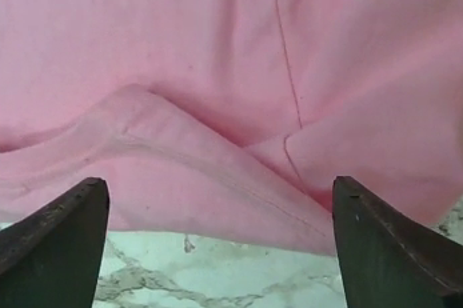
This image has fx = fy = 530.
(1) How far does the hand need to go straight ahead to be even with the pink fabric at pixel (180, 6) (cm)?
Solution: 13.7 cm
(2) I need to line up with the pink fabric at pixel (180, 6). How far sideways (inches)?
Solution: left by 0.9 in
